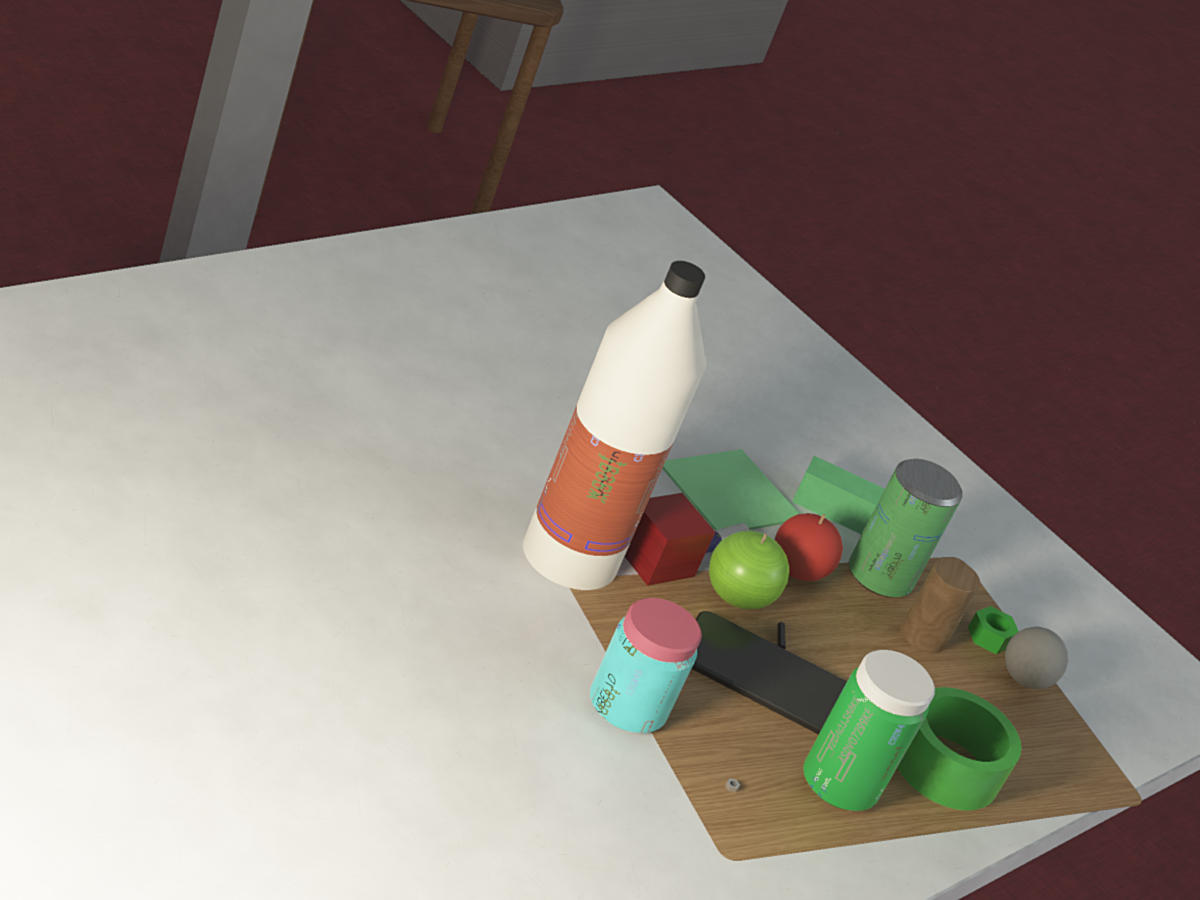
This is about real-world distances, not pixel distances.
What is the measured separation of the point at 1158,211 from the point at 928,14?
83.1 cm

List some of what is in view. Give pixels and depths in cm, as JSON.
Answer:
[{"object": "ball", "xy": [1036, 657], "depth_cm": 193.6}, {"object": "bottle", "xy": [620, 435], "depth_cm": 177.7}]

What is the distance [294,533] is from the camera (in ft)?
5.944

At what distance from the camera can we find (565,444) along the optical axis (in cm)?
182.4

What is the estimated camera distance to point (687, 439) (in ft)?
6.931

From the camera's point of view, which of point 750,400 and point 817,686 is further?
point 750,400

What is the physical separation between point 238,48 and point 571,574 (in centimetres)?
140.7

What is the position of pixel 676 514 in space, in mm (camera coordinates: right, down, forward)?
(68, 57, 1913)

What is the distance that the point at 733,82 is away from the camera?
4515 millimetres

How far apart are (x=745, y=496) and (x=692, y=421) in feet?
0.386

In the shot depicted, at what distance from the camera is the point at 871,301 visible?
3960 mm

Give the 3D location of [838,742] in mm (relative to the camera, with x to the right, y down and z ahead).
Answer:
(192, 235, 1727)

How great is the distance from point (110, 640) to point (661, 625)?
429mm

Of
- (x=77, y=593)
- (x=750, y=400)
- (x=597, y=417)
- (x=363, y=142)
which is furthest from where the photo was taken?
(x=363, y=142)

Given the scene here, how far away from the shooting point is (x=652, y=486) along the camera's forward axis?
6.018 ft

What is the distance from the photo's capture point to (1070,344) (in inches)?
160.57

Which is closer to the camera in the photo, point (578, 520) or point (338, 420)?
point (578, 520)

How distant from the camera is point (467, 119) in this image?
157.89 inches
